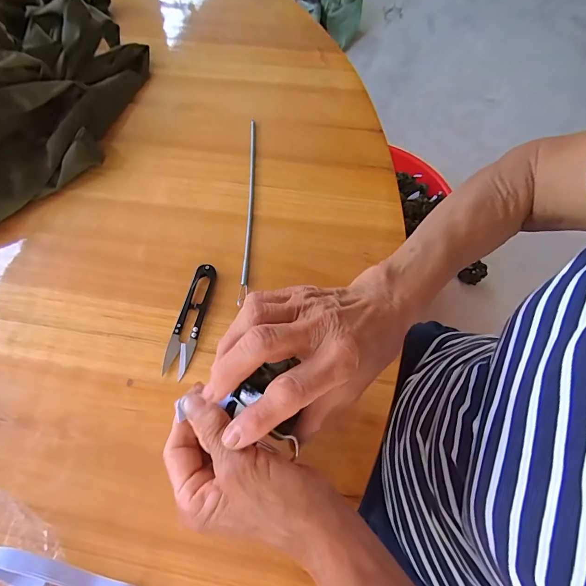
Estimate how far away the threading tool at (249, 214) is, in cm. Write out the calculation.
Opposite edges: (255, 123), (241, 307)
True size across the view ≈ 18.3 cm
Apparent size = √((255 - 241)² + (307 - 123)²) = 185 px
Focal length ≈ 370 px
Depth = focal length × true size / apparent size = 370 × 18.3 / 185 = 36.6 cm
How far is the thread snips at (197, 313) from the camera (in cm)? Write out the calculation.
Opposite edges: (214, 267), (177, 379)
True size across the view ≈ 10.2 cm
Apparent size = √((214 - 177)² + (379 - 267)²) = 118 px
Depth = focal length × true size / apparent size = 370 × 10.2 / 118 = 32.0 cm
